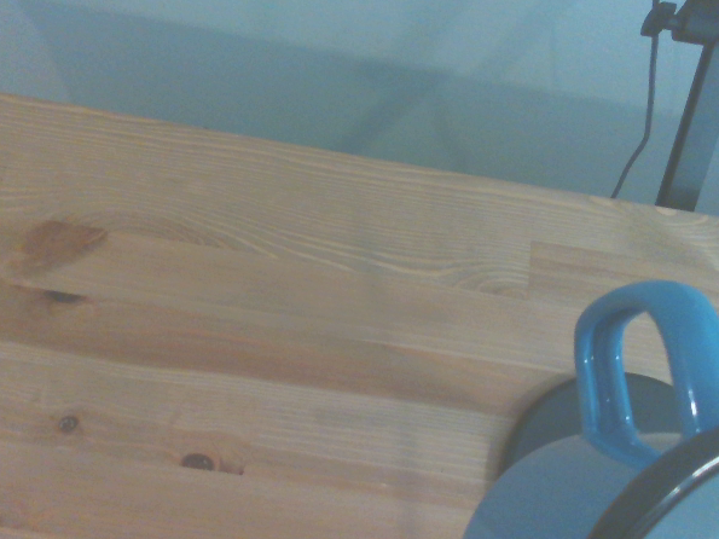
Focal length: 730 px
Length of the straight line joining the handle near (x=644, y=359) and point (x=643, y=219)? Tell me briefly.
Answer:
I'd say 10.2 centimeters.
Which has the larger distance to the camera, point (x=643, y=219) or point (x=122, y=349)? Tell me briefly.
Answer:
Point (x=643, y=219) is more distant.
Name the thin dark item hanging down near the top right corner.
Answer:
It is a thin dark cable.
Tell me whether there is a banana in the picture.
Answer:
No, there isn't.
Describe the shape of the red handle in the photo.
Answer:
The handle is blue, not red; it's a rounded loop.
